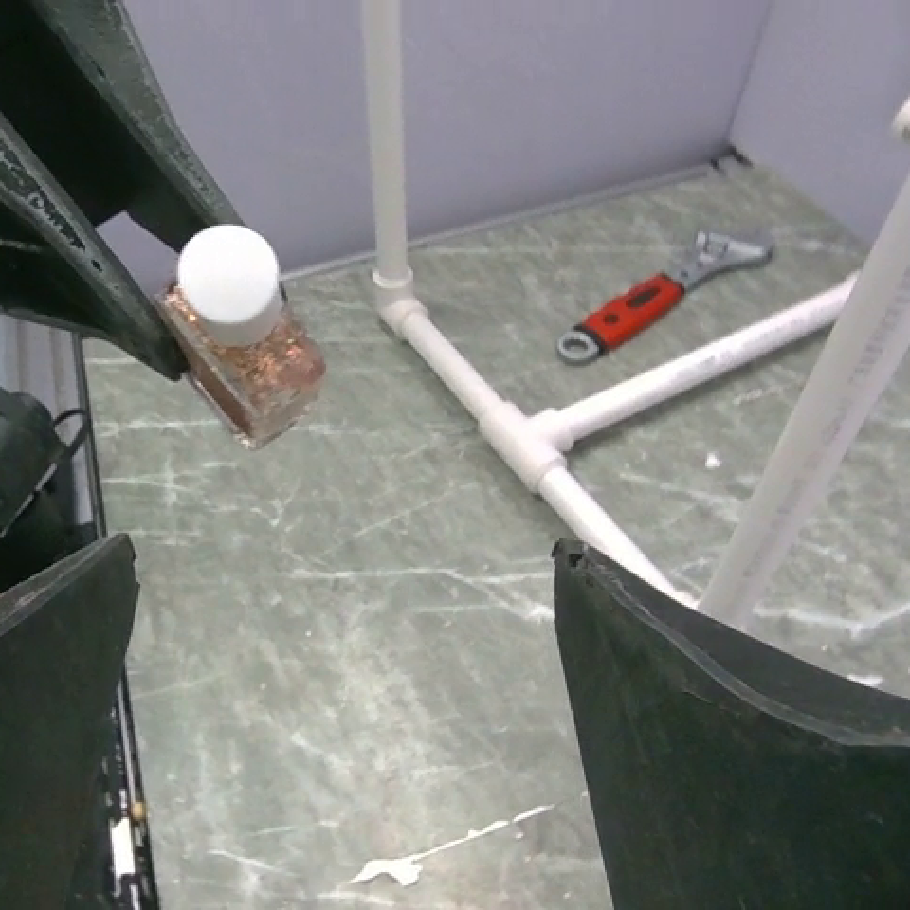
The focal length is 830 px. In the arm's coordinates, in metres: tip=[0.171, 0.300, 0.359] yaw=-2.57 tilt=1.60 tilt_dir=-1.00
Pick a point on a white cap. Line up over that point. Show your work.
White cap: at (228, 270)
Where the gripper would land: below the picture
Error right in the picture ≈ -0.012 m
Error up in the picture ≈ 0.020 m
Picture right, in the arm's axes = (cos(yaw), sin(yaw)) = (cos(-2.57), sin(-2.57)) = (-0.841, -0.541)
Picture up, in the arm's axes = (-sin(yaw), cos(yaw)) = (0.541, -0.841)
Move = error right × picture right + error up × picture up = -0.012 × (-0.841, -0.541) + 0.020 × (0.541, -0.841) = (0.021, -0.010) m
Target = tip + move = (0.171, 0.300) + (0.021, -0.010) = (0.192, 0.290) m
Length of the move = √(0.021² + (-0.010)²) = 0.023 m
Lined up already (within 0.02 m)? 0.023 ≥ 0.02, so no
